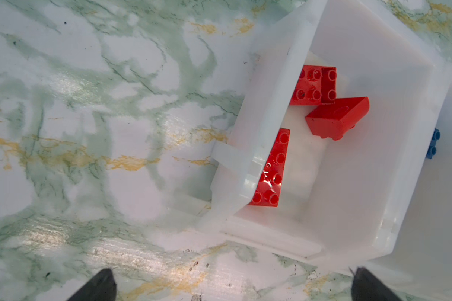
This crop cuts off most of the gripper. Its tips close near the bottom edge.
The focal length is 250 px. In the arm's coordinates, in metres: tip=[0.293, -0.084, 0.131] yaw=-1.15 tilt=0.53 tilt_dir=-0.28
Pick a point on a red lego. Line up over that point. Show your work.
Red lego: pixel (334, 119)
Spot straight below the gripper: (177, 194)
Gap right in the image ~ 0.120 m
Gap up in the image ~ 0.057 m
Image right, in the arm's axes = (cos(yaw), sin(yaw)) = (cos(-1.15), sin(-1.15)) = (0.408, -0.913)
Image up, in the arm's axes = (-sin(yaw), cos(yaw)) = (0.913, 0.408)
Move = gap right * image right + gap up * image up = 0.120 * (0.408, -0.913) + 0.057 * (0.913, 0.408) = (0.101, -0.086) m
Target = tip + move = (0.293, -0.084) + (0.101, -0.086) = (0.394, -0.170) m
Distance to move = sqrt(0.101**2 + (-0.086)**2) = 0.133 m
Lined up before the move (within 0.02 m)? 0.133 >= 0.02, so no
